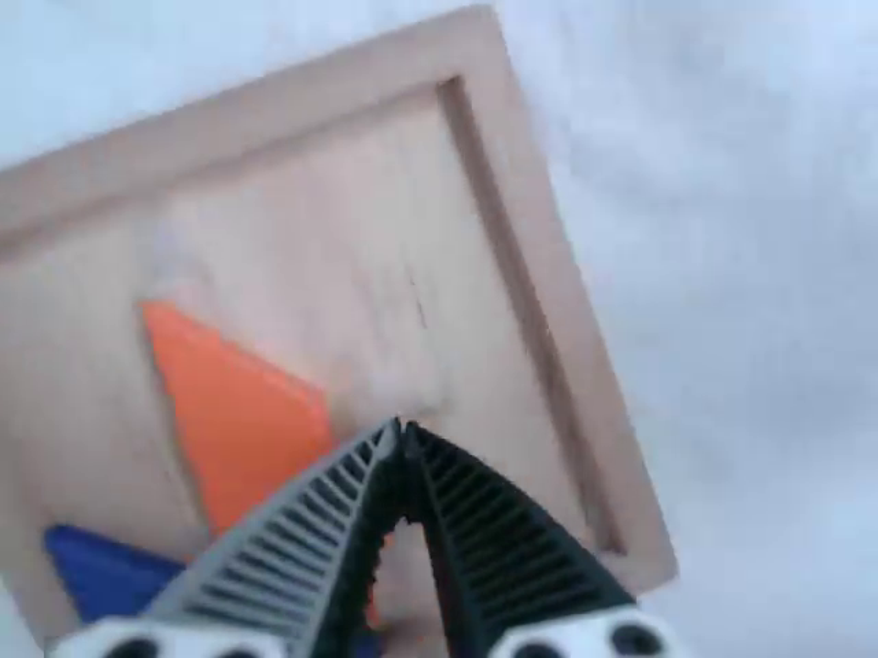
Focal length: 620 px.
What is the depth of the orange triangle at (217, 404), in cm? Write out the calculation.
Actual size ≈ 2.4 cm
Opposite edges: (174, 421), (295, 375)
Apparent size = √((295 - 174)² + (421 - 375)²) = 129 px
Depth = focal length · actual size / apparent size = 620 · 2.4 / 129 = 11.5 cm
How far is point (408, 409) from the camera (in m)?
0.13
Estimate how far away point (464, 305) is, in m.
0.13
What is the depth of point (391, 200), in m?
0.12
